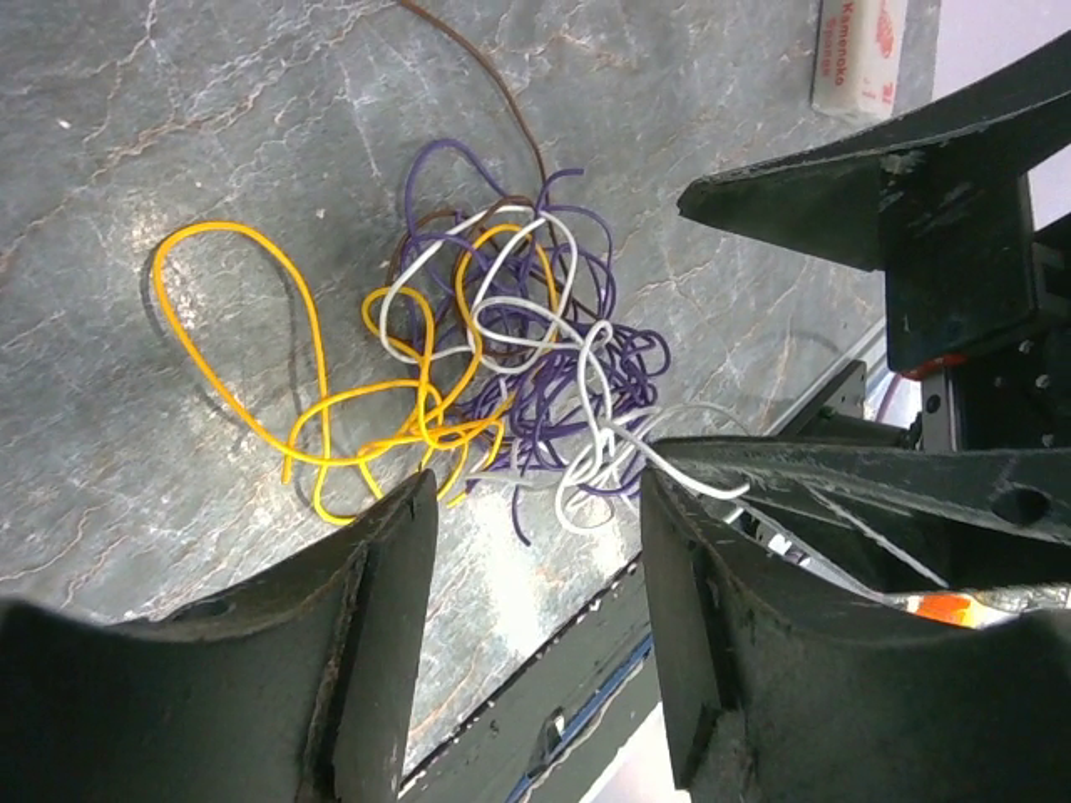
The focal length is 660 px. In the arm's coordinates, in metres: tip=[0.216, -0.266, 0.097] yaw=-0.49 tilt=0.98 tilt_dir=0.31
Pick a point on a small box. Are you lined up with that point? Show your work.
Small box: pixel (860, 37)
Going straight down, the gripper lands at: (337, 421)
Gap right in the image ≈ 0.322 m
Gap up in the image ≈ 0.172 m
Image right, in the arm's axes = (cos(yaw), sin(yaw)) = (cos(-0.49), sin(-0.49)) = (0.882, -0.471)
Image up, in the arm's axes = (-sin(yaw), cos(yaw)) = (0.471, 0.882)
Move = gap right * image right + gap up * image up = 0.322 * (0.882, -0.471) + 0.172 * (0.471, 0.882) = (0.365, 0.000) m
New position = tip + move = (0.216, -0.266) + (0.365, 0.000) = (0.581, -0.266) m
Length of the move = sqrt(0.365^2 + 0.000^2) = 0.365 m
Lined up (within 0.02 m)? 0.365 >= 0.02, so no
